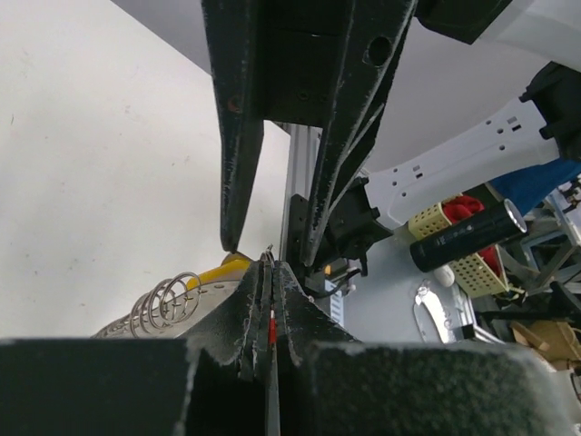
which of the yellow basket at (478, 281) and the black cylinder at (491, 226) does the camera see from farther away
The yellow basket
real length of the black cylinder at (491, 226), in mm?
214 mm
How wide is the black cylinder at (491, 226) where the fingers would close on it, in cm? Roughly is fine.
7 cm
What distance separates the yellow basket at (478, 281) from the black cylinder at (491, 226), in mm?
242 mm
